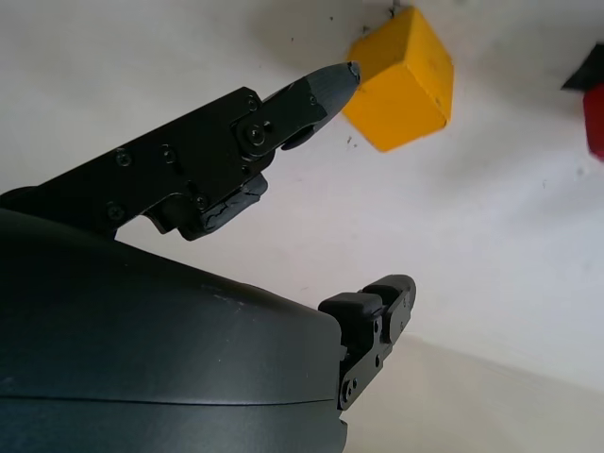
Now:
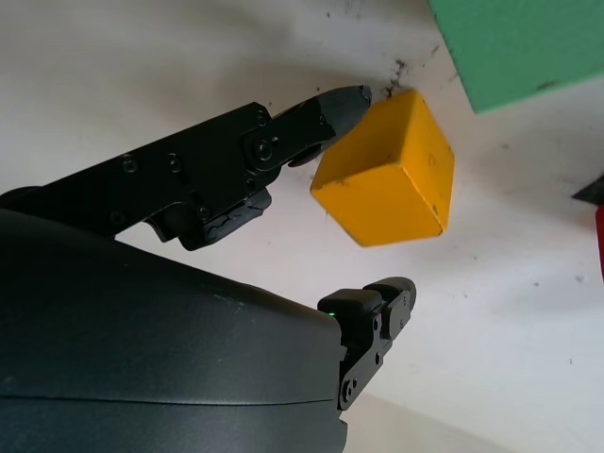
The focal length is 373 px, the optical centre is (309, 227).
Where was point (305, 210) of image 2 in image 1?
[328, 142]
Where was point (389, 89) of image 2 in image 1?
[391, 9]
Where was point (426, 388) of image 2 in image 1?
[454, 316]
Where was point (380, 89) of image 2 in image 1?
[384, 10]
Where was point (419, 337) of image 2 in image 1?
[442, 260]
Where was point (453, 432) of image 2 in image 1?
[484, 363]
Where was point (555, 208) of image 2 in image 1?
[548, 101]
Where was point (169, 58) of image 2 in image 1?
[202, 10]
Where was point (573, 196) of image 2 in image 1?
[562, 87]
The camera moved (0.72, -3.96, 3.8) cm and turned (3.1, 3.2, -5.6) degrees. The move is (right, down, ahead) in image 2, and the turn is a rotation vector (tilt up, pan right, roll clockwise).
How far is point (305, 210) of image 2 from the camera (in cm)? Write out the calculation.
In image 1: (328, 142)
Lens distortion: small
Without the rotation = (328, 142) rotated by (-3.1, -3.2, 5.6) degrees = (314, 164)
Disparity in y = 164 - 210 = -46 px
Pixels from centre = 164 - 227 = -63 px
Depth = (focal length * move down - pixels from centre * move ahead) / disparity = (373 * (-3.96) - (-63) * 3.8) / (-46) = (-1477.08 - (-239.4)) / (-46) = -1237.68 / (-46) = 26.9 cm
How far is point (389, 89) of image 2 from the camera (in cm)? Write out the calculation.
In image 1: (391, 9)
Lens distortion: small
Without the rotation = (391, 9) rotated by (-3.1, -3.2, 5.6) degrees = (386, 45)
Disparity in y = 45 - 89 = -44 px
Pixels from centre = 45 - 227 = -182 px
Depth = (focal length * move down - pixels from centre * move ahead) / disparity = (373 * (-3.96) - (-182) * 3.8) / (-44) = (-1477.08 - (-691.6)) / (-44) = -785.48 / (-44) = 17.9 cm
